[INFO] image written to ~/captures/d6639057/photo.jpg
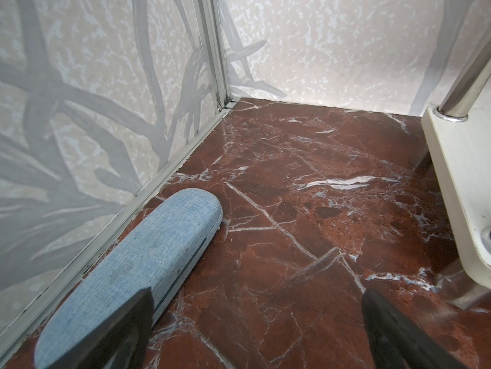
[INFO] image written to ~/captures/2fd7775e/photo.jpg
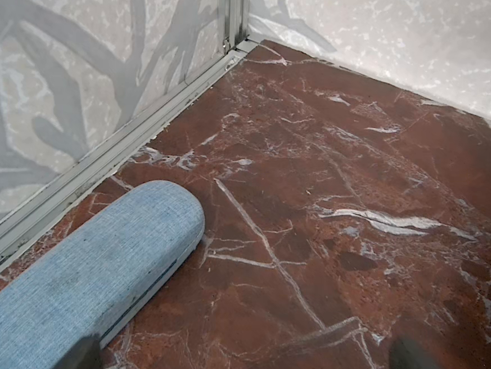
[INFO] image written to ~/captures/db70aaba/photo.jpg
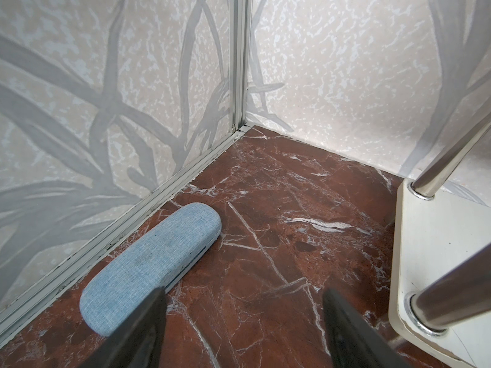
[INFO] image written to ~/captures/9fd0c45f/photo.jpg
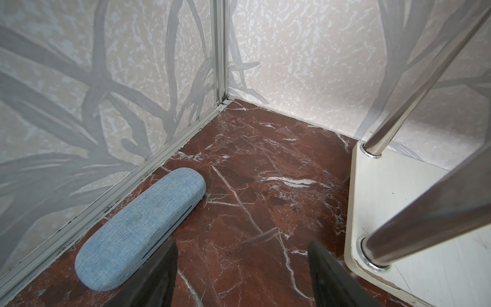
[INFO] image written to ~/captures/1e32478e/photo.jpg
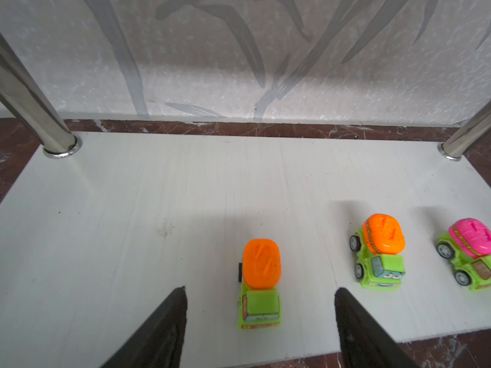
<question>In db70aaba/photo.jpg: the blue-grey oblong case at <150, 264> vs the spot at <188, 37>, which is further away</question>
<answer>The spot at <188, 37></answer>
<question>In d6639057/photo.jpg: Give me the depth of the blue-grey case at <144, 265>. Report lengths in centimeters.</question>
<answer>Approx. 17 cm</answer>
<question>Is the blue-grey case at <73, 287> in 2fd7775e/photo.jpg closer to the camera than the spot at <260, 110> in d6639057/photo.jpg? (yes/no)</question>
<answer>Yes</answer>
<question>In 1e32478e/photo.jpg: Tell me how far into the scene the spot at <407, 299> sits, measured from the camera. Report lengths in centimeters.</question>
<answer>Approx. 16 cm</answer>
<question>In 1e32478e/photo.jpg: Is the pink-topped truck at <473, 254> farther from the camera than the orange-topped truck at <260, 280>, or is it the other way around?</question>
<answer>The pink-topped truck</answer>
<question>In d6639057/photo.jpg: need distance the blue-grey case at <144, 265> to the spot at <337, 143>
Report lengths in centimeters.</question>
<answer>Approx. 28 cm</answer>
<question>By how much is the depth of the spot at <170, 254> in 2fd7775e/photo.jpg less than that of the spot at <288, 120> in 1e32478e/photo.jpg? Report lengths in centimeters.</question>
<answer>15 cm</answer>
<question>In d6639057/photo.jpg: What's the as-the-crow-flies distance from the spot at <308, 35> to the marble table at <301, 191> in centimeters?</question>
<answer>Approx. 28 cm</answer>
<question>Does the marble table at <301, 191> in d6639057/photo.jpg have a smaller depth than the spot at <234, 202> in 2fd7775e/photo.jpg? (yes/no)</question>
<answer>Yes</answer>
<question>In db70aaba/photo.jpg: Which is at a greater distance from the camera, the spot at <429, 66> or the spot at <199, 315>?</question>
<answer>The spot at <429, 66></answer>
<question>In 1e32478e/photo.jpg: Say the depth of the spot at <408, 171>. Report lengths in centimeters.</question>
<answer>Approx. 23 cm</answer>
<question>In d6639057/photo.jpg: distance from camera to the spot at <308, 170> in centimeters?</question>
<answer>Approx. 27 cm</answer>
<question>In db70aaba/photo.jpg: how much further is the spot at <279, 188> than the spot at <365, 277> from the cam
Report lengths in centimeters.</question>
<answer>Approx. 10 cm</answer>
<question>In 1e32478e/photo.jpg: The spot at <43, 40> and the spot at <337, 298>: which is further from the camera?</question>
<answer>The spot at <43, 40></answer>
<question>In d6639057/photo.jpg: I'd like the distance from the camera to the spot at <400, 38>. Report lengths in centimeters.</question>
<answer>Approx. 31 cm</answer>
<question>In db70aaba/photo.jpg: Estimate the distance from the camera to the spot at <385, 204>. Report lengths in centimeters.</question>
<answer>Approx. 34 cm</answer>
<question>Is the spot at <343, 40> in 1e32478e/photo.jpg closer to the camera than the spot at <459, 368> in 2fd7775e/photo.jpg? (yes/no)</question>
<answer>No</answer>
